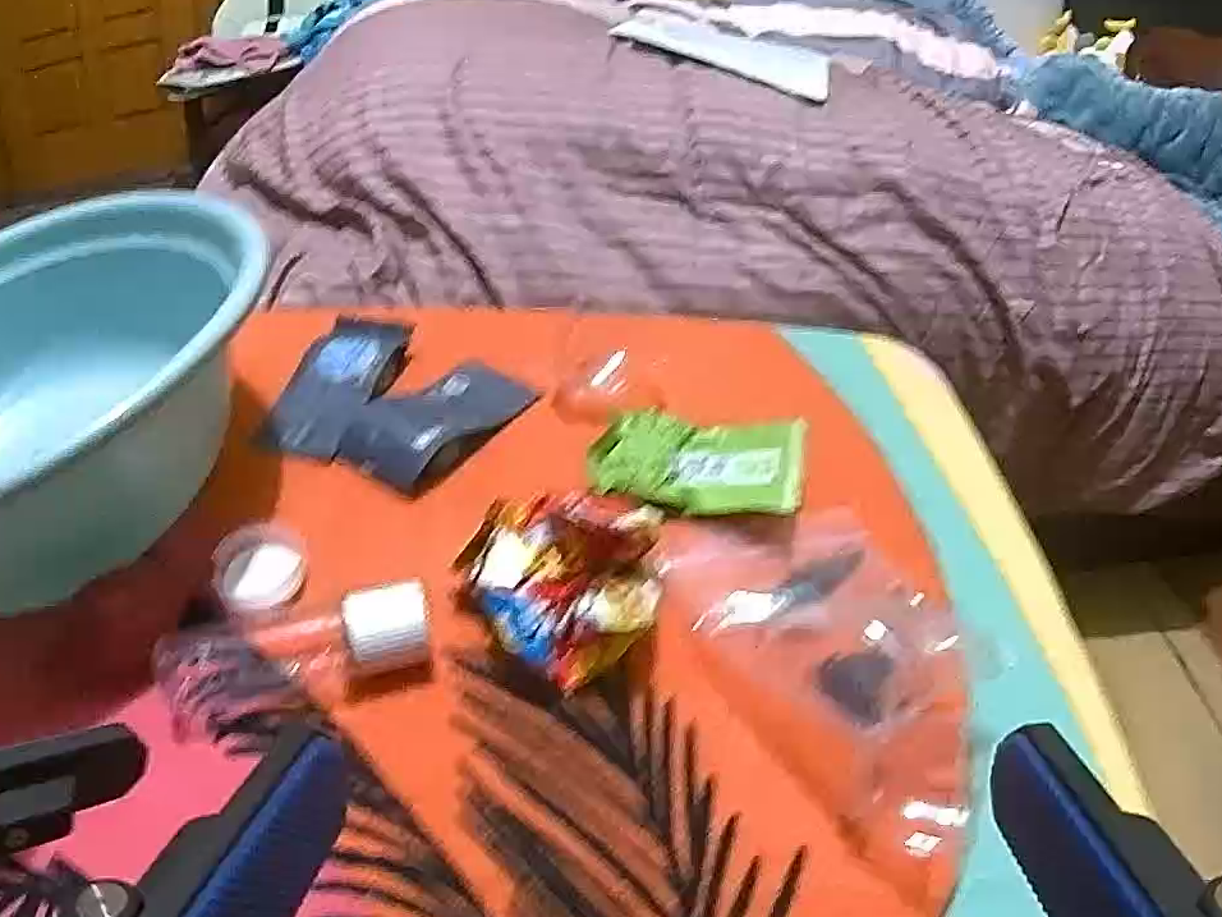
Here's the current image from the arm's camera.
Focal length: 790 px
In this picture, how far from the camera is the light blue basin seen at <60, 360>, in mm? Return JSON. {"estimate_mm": 351}
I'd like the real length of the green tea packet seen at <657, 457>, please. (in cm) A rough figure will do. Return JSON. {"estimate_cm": 10}
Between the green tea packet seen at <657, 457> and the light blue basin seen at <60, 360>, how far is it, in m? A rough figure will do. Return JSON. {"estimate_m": 0.36}
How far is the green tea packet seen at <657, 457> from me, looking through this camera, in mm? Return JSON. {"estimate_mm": 350}
